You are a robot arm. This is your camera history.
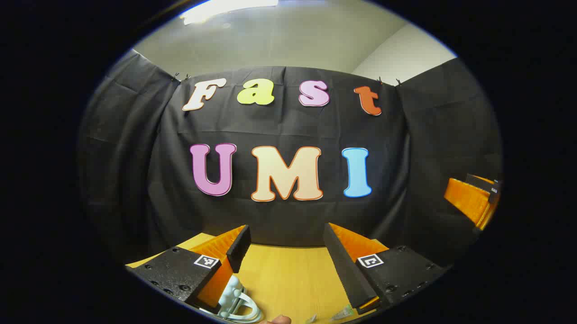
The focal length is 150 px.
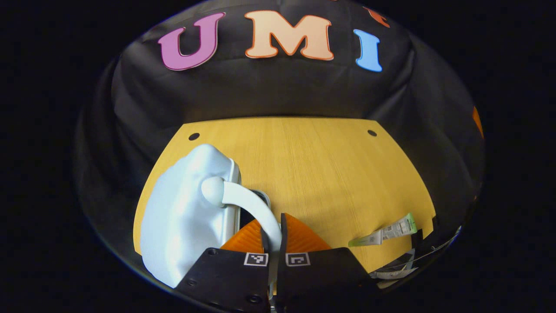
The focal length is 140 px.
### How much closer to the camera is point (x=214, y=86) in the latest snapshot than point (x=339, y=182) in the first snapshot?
226 mm.

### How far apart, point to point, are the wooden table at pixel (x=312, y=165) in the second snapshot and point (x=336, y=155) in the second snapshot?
105 mm.

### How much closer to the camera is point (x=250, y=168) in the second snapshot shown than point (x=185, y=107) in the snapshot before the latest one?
277 mm.

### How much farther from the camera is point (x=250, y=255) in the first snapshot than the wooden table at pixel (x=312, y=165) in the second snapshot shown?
105 mm.

